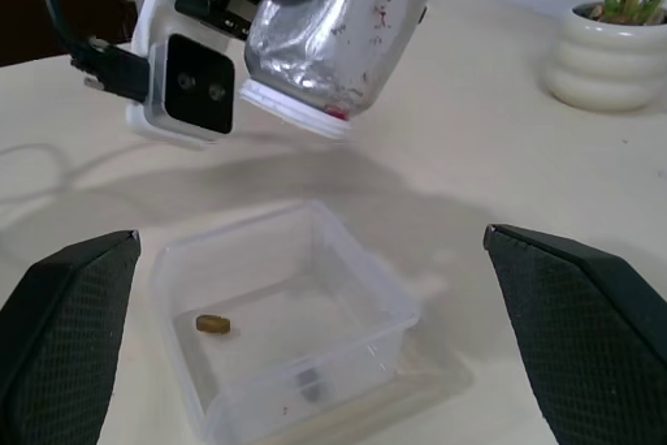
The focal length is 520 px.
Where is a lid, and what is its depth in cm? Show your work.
Location: (276, 102)
Edges: (242, 88), (347, 134)
Size in pixels = √((347 − 242)² + (134 − 88)²) = 115 px
Physical size ≈ 4.1 cm
Depth = focal length × physical size / size in pixels = 520 × 4.1 / 115 = 18.5 cm
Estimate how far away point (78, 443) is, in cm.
7.1
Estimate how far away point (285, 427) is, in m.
0.24
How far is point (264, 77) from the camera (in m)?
0.18
